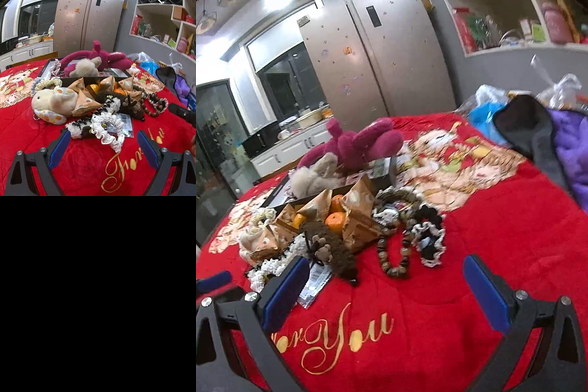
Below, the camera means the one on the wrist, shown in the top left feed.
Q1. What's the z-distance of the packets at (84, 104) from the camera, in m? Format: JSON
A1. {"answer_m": 0.160}

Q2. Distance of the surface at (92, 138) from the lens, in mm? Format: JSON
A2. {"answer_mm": 156}

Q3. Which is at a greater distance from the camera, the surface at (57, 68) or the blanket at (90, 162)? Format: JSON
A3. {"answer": "surface at (57, 68)"}

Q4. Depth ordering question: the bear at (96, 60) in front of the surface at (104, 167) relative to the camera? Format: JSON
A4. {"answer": false}

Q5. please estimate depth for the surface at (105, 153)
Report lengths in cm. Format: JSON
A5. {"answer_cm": 13.6}

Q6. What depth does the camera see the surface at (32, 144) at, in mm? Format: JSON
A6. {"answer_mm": 125}

